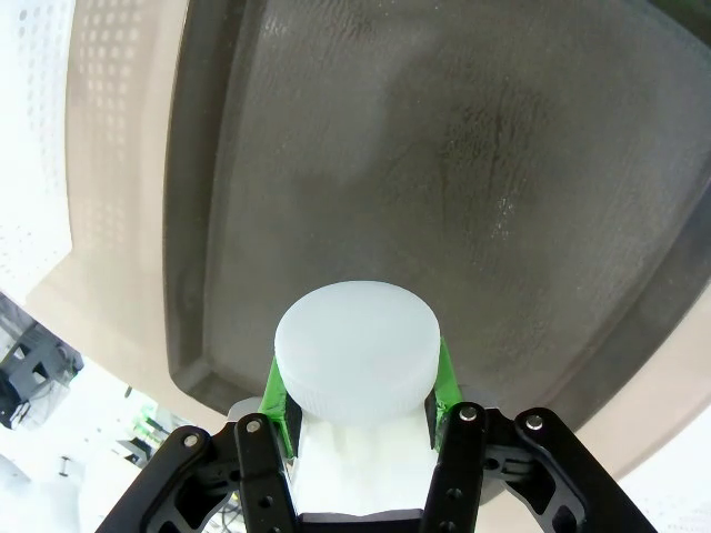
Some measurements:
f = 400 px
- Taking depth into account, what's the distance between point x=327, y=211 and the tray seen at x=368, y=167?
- My estimate is 0.035 metres.
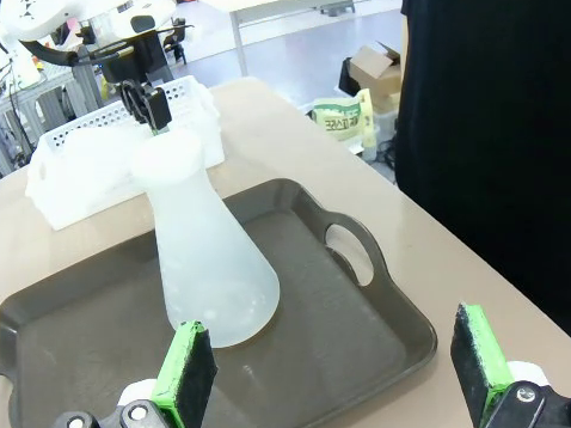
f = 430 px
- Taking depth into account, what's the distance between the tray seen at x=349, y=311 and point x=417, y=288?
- My estimate is 0.065 metres.
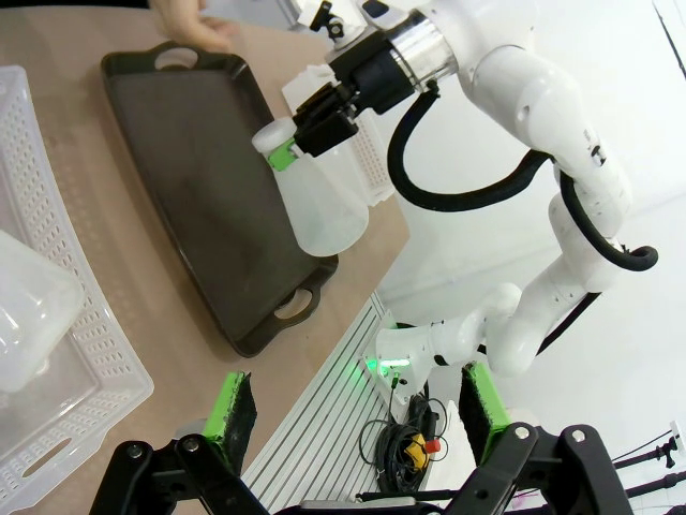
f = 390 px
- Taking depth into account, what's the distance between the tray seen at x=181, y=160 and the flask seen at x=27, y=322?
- My estimate is 0.311 metres.
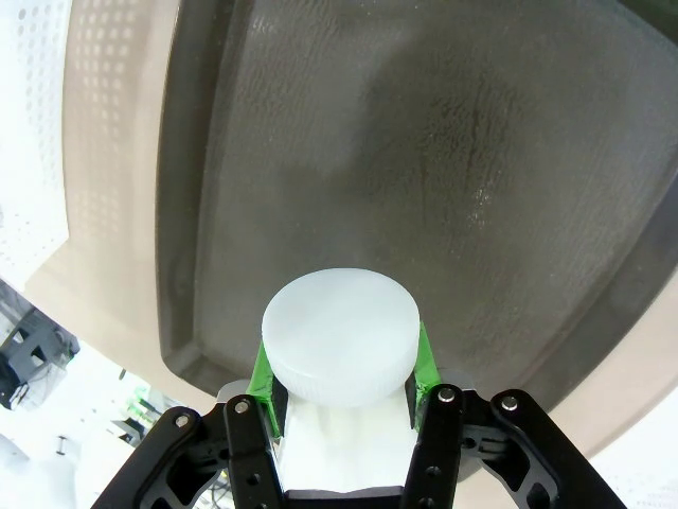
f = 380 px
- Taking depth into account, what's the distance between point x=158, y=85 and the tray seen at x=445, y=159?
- My estimate is 0.175 metres.
